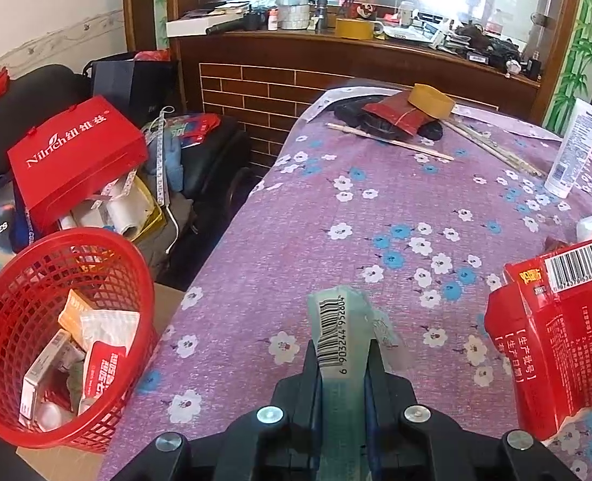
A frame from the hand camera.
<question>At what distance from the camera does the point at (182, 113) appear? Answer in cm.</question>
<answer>108.7 cm or so.</answer>
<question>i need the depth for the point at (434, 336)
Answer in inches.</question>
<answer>Estimated at 9.3 in.</answer>
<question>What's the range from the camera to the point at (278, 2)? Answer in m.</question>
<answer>0.820 m.</answer>
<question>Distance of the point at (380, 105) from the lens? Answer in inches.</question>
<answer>I'd estimate 17.8 in.</answer>
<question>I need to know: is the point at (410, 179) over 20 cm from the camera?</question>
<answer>yes</answer>
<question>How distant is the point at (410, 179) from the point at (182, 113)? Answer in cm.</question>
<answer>They're about 96.4 cm apart.</answer>
